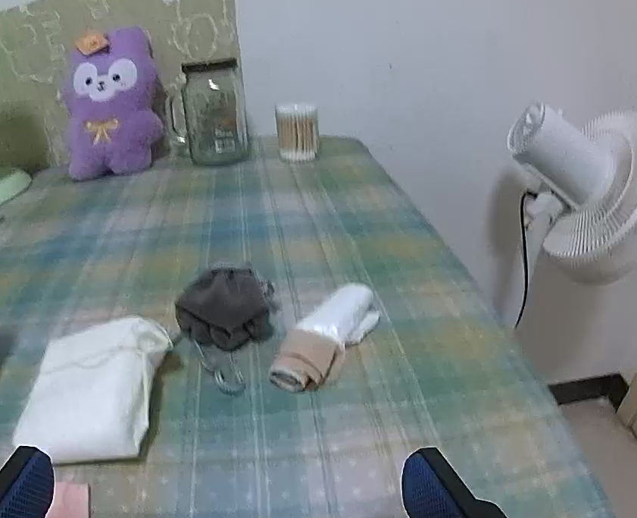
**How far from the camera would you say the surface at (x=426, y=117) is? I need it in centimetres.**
73.4

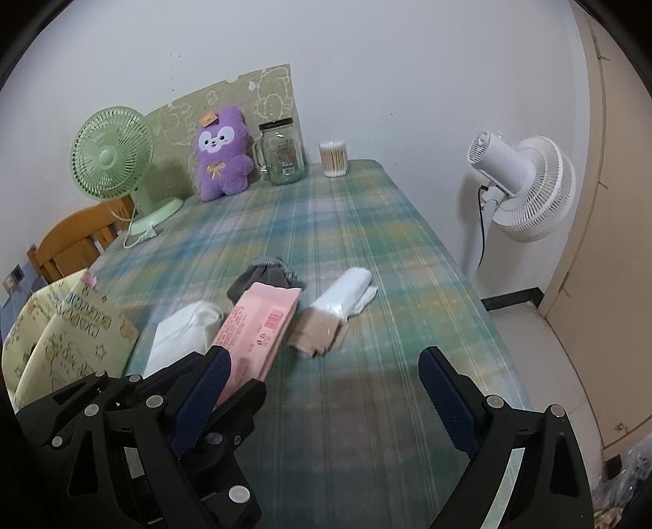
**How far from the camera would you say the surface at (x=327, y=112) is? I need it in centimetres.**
50.2

